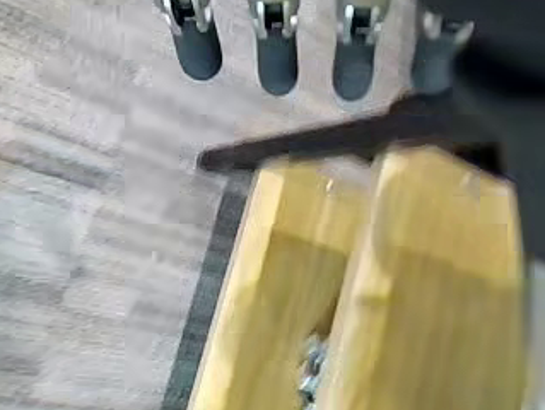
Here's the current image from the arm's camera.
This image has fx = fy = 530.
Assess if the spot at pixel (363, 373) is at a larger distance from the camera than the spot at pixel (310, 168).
no
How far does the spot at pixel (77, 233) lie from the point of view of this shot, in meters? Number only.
0.551
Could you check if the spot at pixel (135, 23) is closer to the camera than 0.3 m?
no
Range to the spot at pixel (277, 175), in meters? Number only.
0.528
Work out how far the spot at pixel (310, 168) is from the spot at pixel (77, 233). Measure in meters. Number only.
0.232
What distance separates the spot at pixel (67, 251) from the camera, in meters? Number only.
0.548
